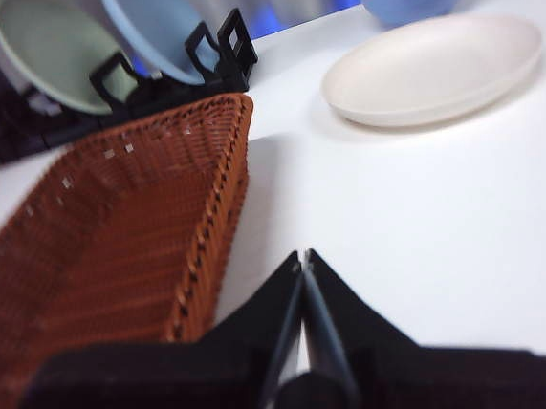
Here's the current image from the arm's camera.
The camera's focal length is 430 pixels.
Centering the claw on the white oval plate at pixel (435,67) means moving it 13cm to the right and 2cm up.
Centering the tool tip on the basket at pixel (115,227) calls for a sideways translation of 17cm to the left.
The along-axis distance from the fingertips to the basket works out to 25cm.
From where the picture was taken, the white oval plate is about 44cm away.
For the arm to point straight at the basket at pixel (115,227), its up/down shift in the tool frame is 11cm down.
